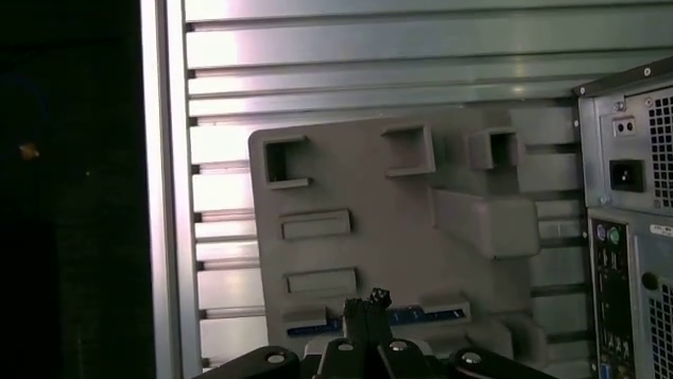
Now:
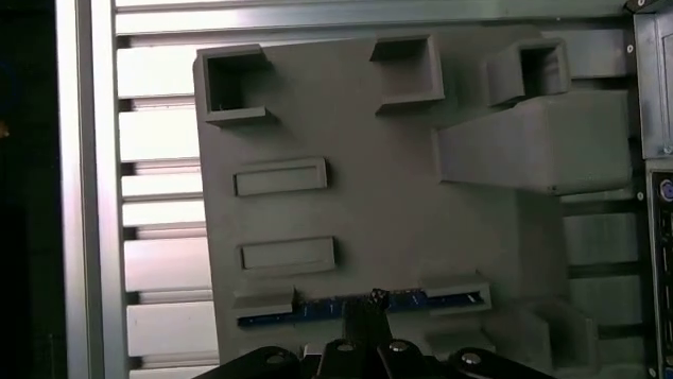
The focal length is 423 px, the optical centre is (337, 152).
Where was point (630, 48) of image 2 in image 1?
[576, 122]
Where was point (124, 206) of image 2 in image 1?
[197, 245]
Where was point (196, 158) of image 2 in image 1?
[251, 209]
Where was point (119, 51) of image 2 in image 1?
[191, 129]
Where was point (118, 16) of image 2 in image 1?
[190, 102]
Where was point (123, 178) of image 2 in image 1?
[196, 225]
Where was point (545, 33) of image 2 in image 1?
[512, 111]
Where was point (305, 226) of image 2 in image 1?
[333, 260]
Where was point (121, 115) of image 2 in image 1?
[193, 177]
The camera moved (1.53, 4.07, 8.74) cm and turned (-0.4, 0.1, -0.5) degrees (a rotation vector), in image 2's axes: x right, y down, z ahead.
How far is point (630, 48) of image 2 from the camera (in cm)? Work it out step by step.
Match in image 1: (576, 122)
Lens distortion: small
With the camera's turn undone = (576, 122) rotated by (0.4, -0.1, 0.5) degrees = (575, 121)
Parallax in y = 121 - 48 = 73 px
Pixels from centre = 121 - 152 = -31 px
Depth = (focal length * move down - pixels from centre * move ahead) / parallax = (423 * 4.07 - (-31) * 8.74) / 73 = (1721.61 - (-270.94)) / 73 = 1992.55 / 73 = 27.3 cm
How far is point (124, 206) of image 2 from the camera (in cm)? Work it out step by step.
Match in image 1: (197, 245)
Lens distortion: small
With the camera's turn undone = (197, 245) rotated by (0.4, -0.1, 0.5) degrees = (196, 241)
Parallax in x = 196 - 124 = 72 px
Pixels from centre = 196 - 337 = -141 px
Depth = (focal length * move right - pixels from centre * move ahead) / parallax = (423 * 1.53 - (-141) * 8.74) / 72 = (647.19 - (-1232.34)) / 72 = 1879.53 / 72 = 26.1 cm
